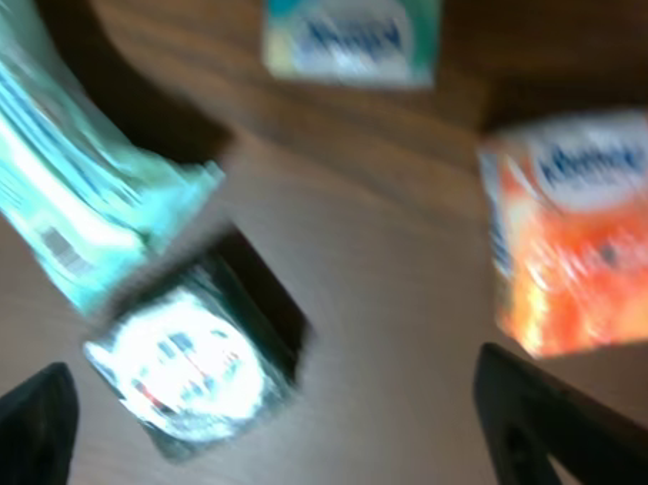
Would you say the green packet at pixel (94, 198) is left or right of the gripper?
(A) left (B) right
A

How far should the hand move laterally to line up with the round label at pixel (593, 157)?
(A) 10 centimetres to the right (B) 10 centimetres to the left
A

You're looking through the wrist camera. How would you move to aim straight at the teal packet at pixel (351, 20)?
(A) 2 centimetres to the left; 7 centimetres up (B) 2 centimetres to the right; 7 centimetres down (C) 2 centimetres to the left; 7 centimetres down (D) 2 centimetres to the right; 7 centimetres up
D

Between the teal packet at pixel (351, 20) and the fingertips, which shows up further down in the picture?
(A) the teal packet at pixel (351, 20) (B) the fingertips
B

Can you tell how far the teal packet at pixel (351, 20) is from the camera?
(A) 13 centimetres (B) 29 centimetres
A

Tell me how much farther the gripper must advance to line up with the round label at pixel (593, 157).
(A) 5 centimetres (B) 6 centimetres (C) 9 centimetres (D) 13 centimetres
B

